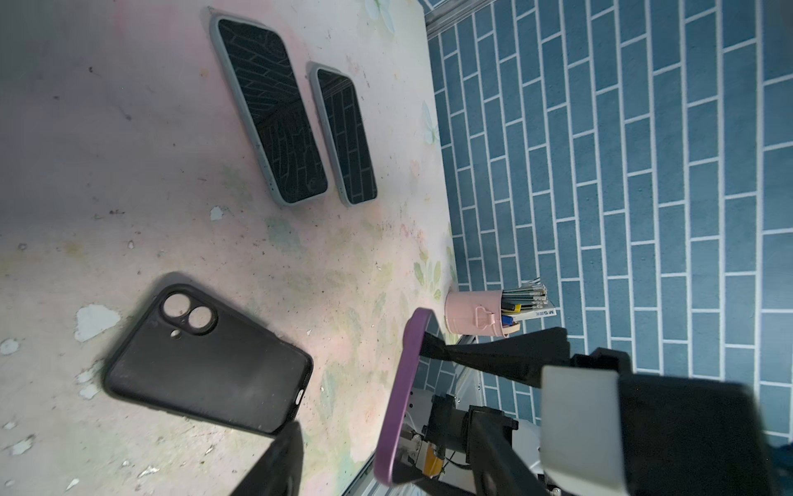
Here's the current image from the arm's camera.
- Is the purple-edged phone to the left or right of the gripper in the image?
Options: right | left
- right
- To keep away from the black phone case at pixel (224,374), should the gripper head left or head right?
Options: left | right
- right
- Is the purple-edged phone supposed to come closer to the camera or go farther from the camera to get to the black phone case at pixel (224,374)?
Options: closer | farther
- farther
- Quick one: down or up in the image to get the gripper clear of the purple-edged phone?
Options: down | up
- down
